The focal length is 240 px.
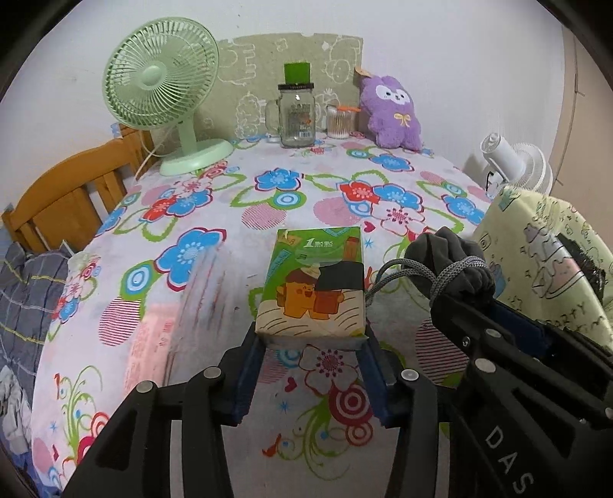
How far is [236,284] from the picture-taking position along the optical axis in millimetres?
198

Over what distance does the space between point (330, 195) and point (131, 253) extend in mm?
266

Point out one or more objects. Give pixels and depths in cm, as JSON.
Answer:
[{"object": "flowered tabletop", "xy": [215, 215], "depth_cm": 27.4}, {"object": "green tissue pack", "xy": [314, 284], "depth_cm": 11.4}]

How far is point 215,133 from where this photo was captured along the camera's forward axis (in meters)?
0.498

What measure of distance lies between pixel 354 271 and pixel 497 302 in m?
0.086

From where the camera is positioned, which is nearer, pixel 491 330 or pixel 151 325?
pixel 491 330

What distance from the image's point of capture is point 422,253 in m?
0.125

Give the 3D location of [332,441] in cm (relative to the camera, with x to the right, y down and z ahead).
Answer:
(1.4, 10.3, 11.3)

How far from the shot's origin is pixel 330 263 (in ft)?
0.395

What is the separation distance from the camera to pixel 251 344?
9.7 centimetres

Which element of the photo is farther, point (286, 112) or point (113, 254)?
point (286, 112)

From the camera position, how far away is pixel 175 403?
0.203 feet

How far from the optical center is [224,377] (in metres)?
0.074

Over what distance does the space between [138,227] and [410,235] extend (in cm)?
35.5

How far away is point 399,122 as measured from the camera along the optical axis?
1.373 ft

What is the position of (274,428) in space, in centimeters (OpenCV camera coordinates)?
(-2.1, 9.7, 11.9)

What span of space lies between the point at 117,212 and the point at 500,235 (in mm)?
522

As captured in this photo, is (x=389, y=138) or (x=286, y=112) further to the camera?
(x=389, y=138)
